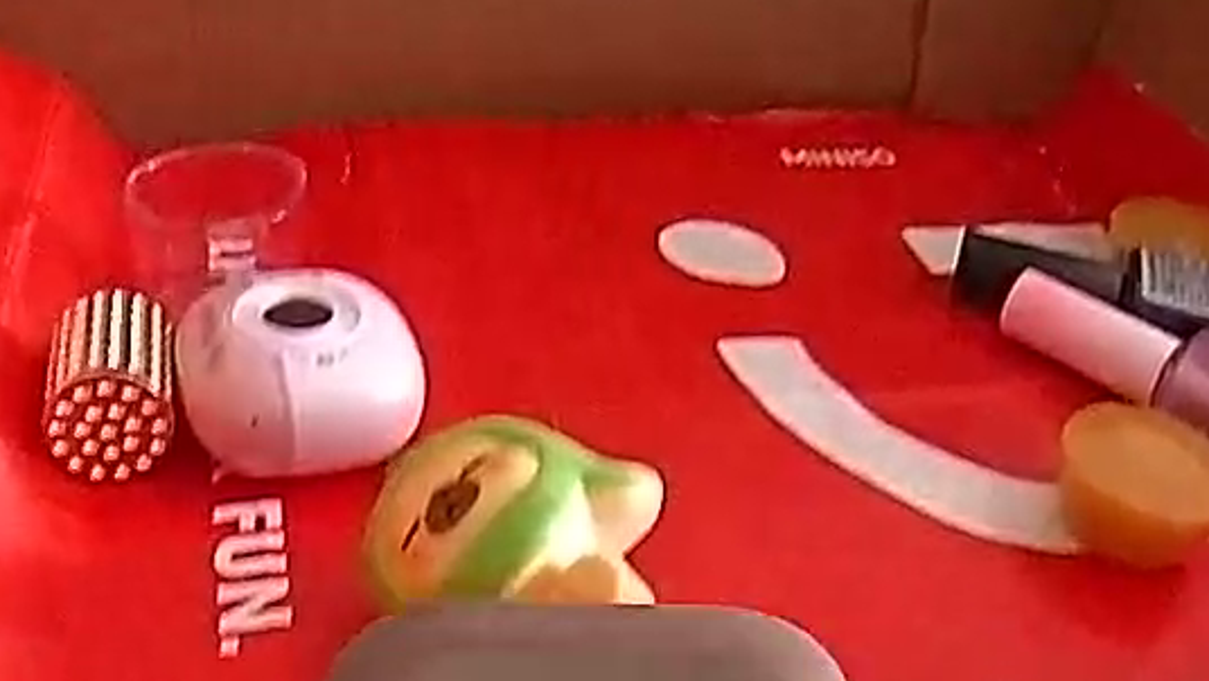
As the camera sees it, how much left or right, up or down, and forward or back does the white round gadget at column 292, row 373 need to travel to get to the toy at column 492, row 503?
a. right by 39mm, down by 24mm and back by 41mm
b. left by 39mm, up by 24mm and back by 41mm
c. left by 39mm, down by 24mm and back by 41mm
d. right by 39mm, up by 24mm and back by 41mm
a
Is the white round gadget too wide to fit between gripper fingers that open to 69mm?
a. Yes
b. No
b
